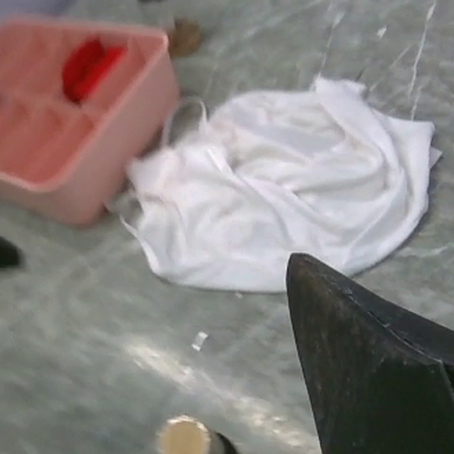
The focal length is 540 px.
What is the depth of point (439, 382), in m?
0.068
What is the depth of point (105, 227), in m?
0.574
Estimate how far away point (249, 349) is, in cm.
44.0
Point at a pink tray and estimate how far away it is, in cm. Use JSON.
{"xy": [53, 153], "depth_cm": 57.8}
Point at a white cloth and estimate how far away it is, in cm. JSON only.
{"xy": [289, 173], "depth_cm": 50.2}
